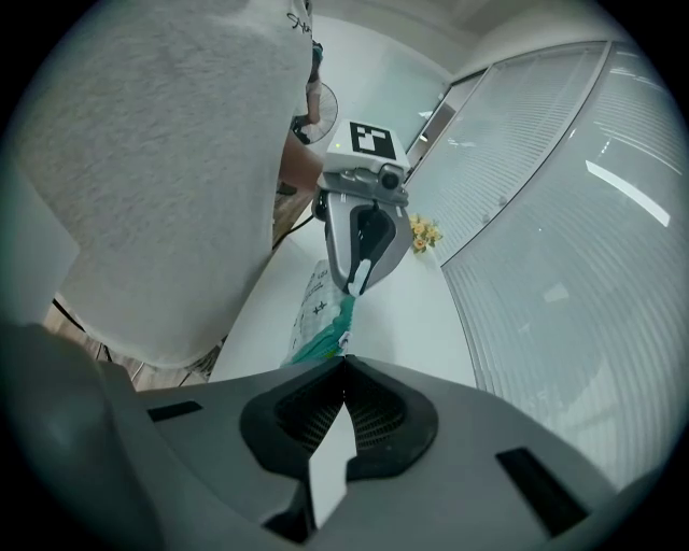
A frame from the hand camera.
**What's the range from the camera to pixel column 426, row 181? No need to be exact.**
104 cm

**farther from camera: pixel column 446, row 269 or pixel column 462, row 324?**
pixel column 446, row 269

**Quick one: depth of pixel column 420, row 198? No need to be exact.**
106 cm

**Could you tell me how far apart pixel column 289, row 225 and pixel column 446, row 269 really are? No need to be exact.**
152 cm

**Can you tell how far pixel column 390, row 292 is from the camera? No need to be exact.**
41 cm

